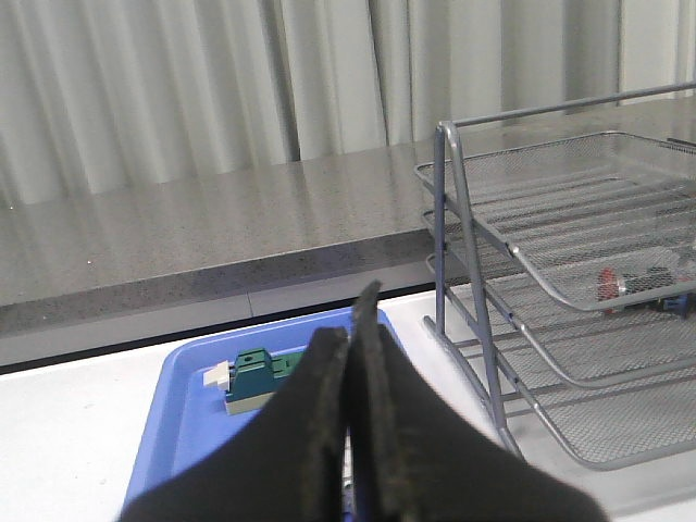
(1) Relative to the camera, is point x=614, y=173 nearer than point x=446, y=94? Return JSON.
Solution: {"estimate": true}
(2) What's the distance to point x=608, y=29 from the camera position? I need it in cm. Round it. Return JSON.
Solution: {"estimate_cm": 121}
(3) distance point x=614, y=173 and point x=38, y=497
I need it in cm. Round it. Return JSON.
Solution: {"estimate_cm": 67}
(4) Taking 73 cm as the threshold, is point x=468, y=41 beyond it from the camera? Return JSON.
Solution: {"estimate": true}
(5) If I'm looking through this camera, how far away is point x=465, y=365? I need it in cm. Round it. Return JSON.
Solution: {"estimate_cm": 54}
